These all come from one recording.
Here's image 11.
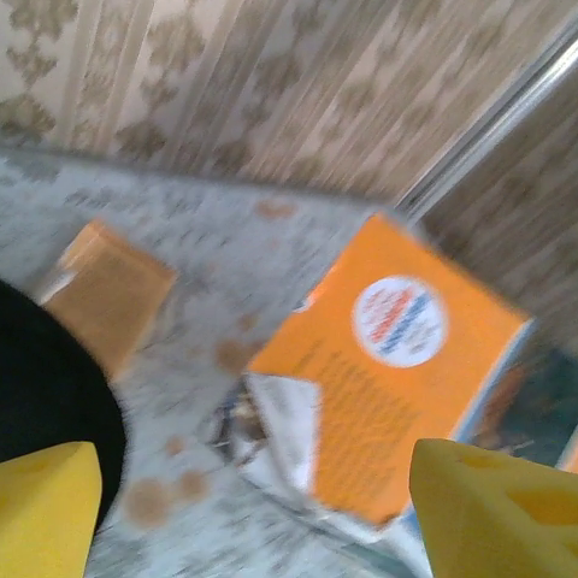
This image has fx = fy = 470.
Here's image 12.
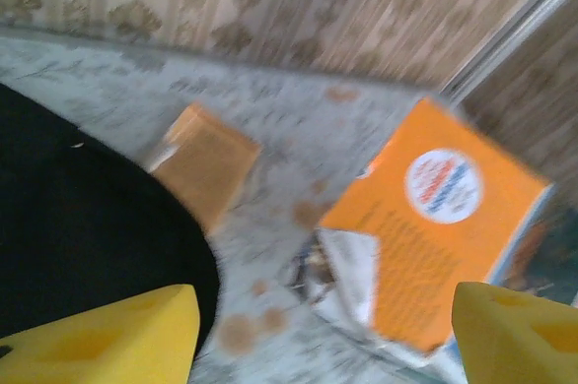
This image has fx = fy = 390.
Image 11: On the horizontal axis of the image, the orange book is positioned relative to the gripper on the right.
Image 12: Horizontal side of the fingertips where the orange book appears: right
